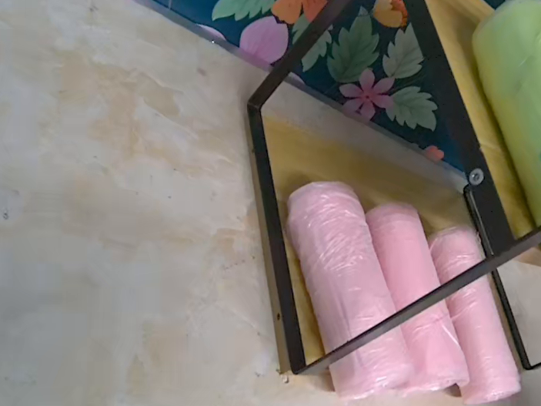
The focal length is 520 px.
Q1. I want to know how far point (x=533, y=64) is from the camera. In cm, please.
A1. ~23.5 centimetres

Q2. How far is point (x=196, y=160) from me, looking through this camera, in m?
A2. ~0.382 metres

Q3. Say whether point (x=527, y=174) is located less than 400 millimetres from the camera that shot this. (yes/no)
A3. yes

